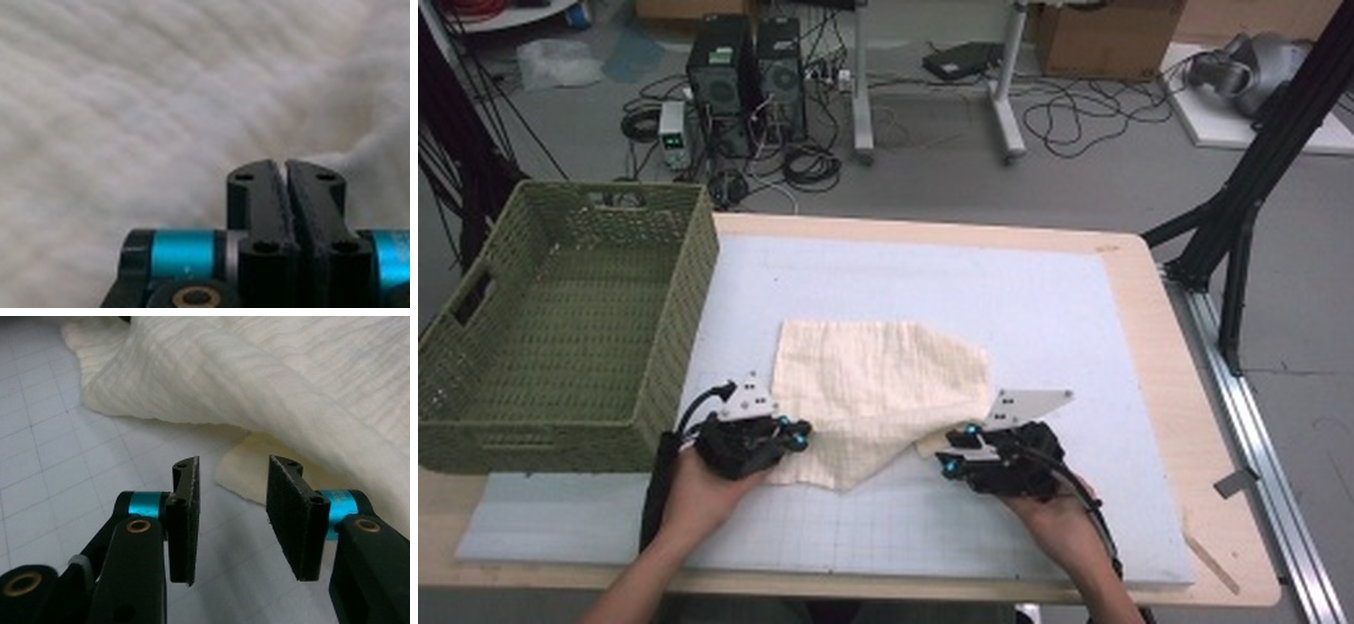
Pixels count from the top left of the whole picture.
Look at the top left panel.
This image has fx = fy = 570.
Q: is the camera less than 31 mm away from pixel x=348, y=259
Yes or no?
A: no
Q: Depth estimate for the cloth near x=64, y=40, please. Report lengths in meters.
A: about 0.16 m
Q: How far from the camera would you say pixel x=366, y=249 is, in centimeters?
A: about 8 cm
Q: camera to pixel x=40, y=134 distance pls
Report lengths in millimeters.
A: about 136 mm
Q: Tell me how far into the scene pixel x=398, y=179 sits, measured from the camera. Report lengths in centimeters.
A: about 11 cm
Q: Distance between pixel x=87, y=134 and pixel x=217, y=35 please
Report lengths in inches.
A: about 2 in
